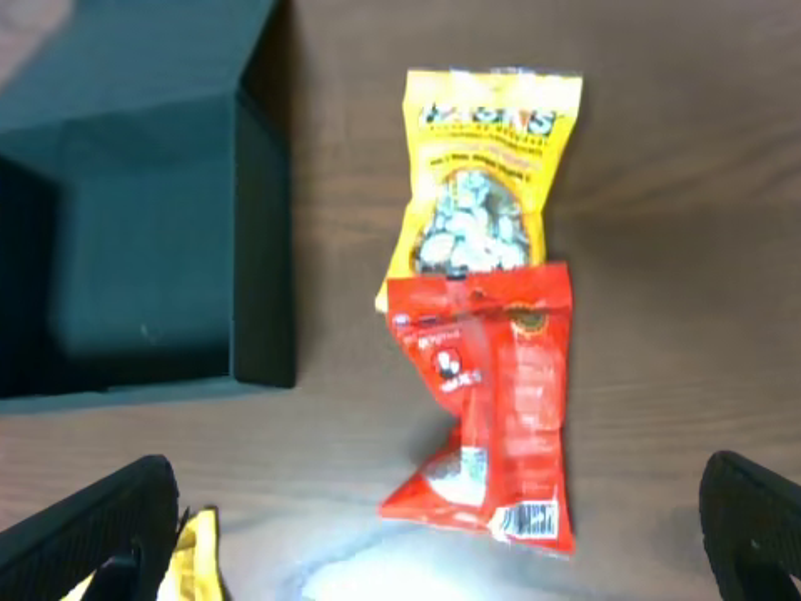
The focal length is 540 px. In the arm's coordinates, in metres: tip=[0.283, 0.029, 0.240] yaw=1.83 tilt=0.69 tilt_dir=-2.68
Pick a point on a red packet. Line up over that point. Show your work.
Red packet: at (494, 409)
Spot straight below the gripper: (491, 456)
Offset right in the image ≈ 0.001 m
Offset up in the image ≈ 0.024 m
Image right, in the arm's axes = (cos(yaw), sin(yaw)) = (cos(1.83), sin(1.83)) = (-0.256, 0.967)
Image up, in the arm's axes = (-sin(yaw), cos(yaw)) = (-0.967, -0.256)
Move = offset right × image right + offset up × image up = 0.001 × (-0.256, 0.967) + 0.024 × (-0.967, -0.256) = (-0.023, -0.005) m
Target = tip + move = (0.283, 0.029) + (-0.023, -0.005) = (0.260, 0.024) m
Length of the move = √((-0.023)² + (-0.005)²) = 0.024 m
Already lined up (within 0.02 m)? 0.024 ≥ 0.02, so no
